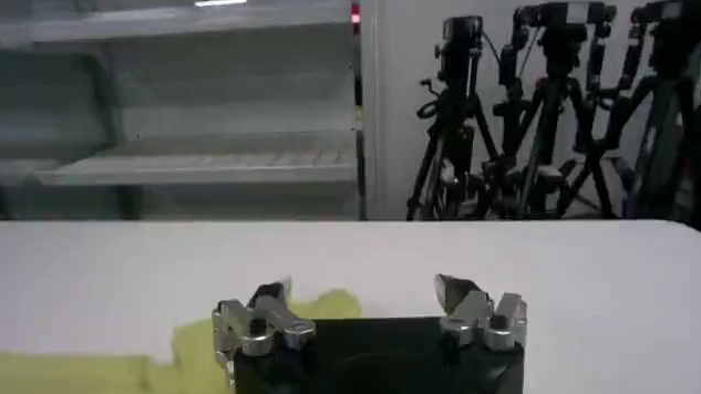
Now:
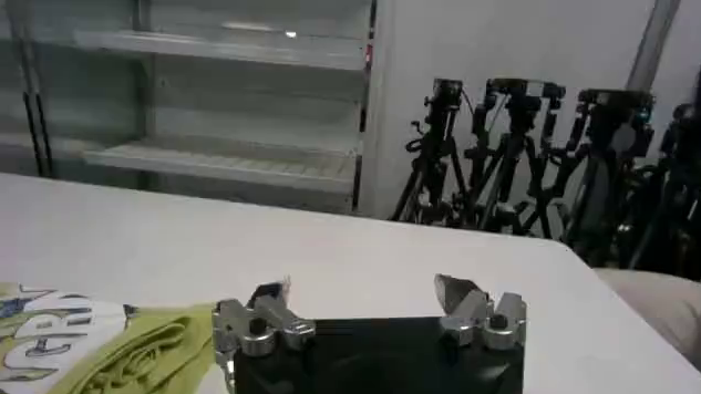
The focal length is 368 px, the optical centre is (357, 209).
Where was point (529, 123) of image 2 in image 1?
[573, 60]
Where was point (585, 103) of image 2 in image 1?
[641, 24]
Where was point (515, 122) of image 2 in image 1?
[553, 61]
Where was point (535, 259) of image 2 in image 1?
[655, 259]
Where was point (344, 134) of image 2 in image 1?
[340, 109]
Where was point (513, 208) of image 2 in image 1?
[558, 171]
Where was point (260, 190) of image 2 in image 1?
[255, 188]
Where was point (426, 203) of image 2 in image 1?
[451, 178]
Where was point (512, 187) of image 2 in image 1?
[555, 145]
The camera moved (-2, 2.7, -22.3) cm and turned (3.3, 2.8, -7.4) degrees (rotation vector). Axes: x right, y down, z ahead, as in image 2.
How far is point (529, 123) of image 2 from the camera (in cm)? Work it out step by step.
Same point in image 1: (573, 60)
Lens distortion: small
Corrected for the turn = (573, 60) rotated by (-3.3, -2.8, 7.4) degrees = (561, 114)
Parallax in x = 561 - 529 = 32 px
Pixels from centre = 561 - 357 = 204 px
Depth = (focal length × move right - pixels from centre × move ahead) / parallax = (368 × (-2) - 204 × (-22.3)) / 32 = (-736 - (-4549.2)) / 32 = 3813.2 / 32 = 119.2 cm
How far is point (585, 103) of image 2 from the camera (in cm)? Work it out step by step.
Same point in image 1: (641, 24)
Lens distortion: small
Corrected for the turn = (641, 24) rotated by (-3.3, -2.8, 7.4) degrees = (626, 90)
Parallax in x = 626 - 585 = 41 px
Pixels from centre = 626 - 357 = 269 px
Depth = (focal length × move right - pixels from centre × move ahead) / parallax = (368 × (-2) - 269 × (-22.3)) / 41 = (-736 - (-5998.7)) / 41 = 5262.7 / 41 = 128.4 cm
